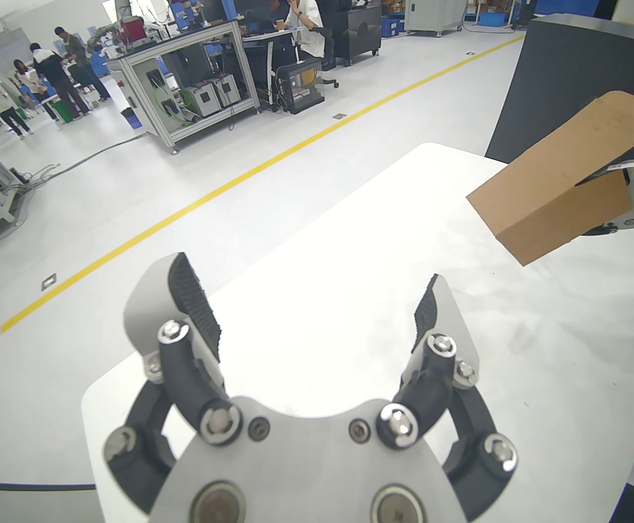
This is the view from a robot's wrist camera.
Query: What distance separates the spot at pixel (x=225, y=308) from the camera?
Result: 441 mm
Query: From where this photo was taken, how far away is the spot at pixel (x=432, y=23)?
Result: 4006 mm
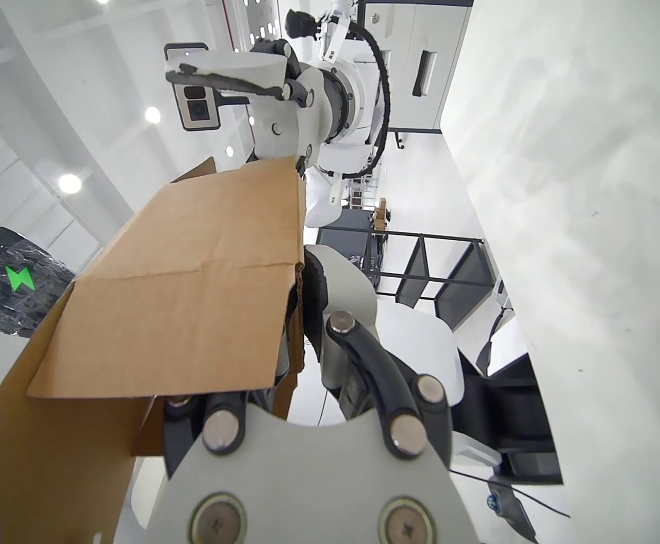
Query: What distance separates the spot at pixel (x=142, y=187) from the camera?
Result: 4376 mm
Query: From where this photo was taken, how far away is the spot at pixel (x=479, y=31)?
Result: 383 mm
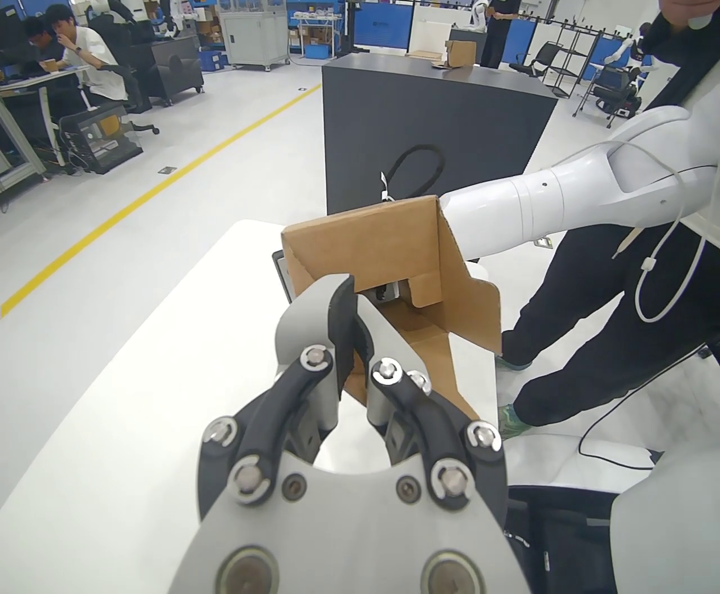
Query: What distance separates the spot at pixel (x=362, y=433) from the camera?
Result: 363 mm
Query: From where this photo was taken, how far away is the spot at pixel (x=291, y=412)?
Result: 80 mm
